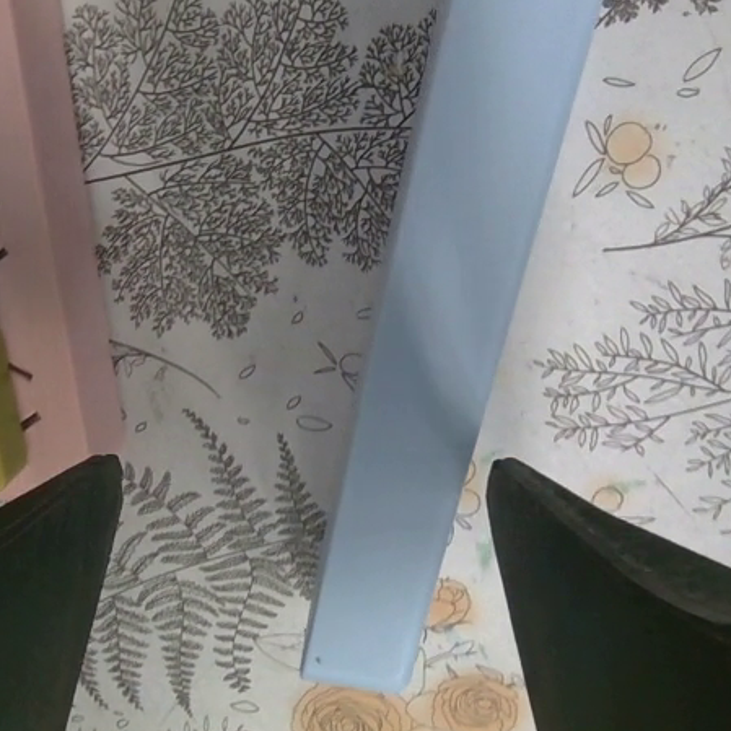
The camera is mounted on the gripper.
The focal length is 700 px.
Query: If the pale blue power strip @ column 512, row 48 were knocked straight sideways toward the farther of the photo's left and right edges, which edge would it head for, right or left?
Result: Left.
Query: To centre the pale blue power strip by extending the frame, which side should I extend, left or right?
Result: Right.
